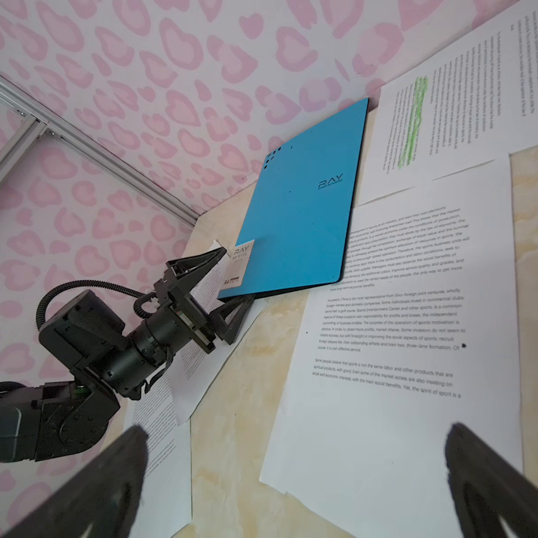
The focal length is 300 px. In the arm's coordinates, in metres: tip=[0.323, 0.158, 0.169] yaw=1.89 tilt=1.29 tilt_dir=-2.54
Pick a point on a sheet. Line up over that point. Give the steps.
Sheet: at (405, 359)
Spot straight below the gripper: (473, 489)
Offset right in the image: about -0.021 m
Offset up in the image: about 0.084 m
Image right, in the arm's axes = (cos(yaw), sin(yaw)) = (cos(1.89), sin(1.89)) = (-0.314, 0.949)
Image up, in the arm's axes = (-sin(yaw), cos(yaw)) = (-0.949, -0.314)
Move = offset right * image right + offset up * image up = -0.021 * (-0.314, 0.949) + 0.084 * (-0.949, -0.314) = (-0.073, -0.046) m
New position = tip + move = (0.323, 0.158) + (-0.073, -0.046) = (0.250, 0.112) m
Distance to move = sqrt((-0.073)^2 + (-0.046)^2) = 0.086 m
Lined up before the move (within 0.02 m)? 0.086 >= 0.02, so no
